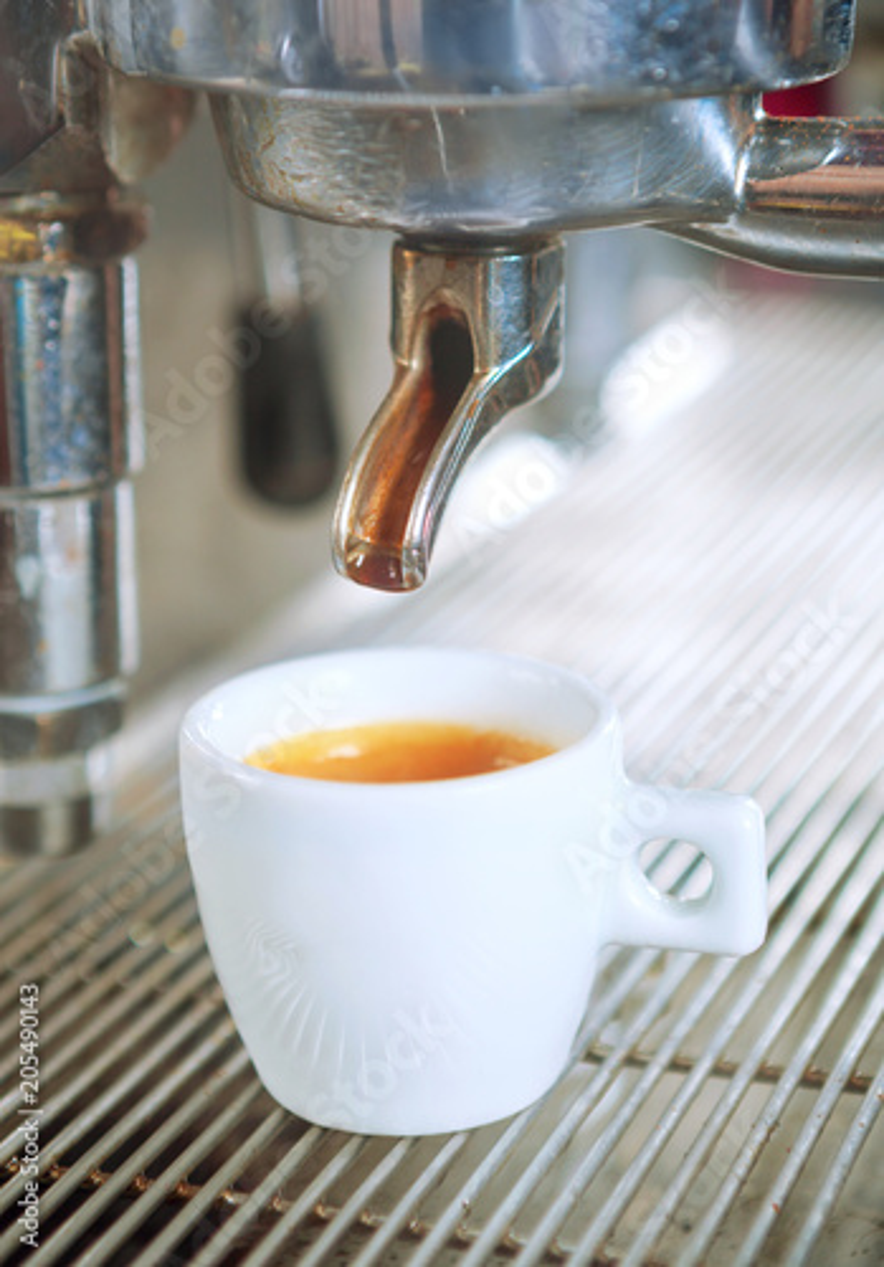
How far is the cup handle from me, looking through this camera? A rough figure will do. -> 0.40 meters.
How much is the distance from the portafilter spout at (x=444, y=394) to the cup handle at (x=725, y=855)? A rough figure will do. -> 0.08 meters.
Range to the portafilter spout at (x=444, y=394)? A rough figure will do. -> 0.37 meters.
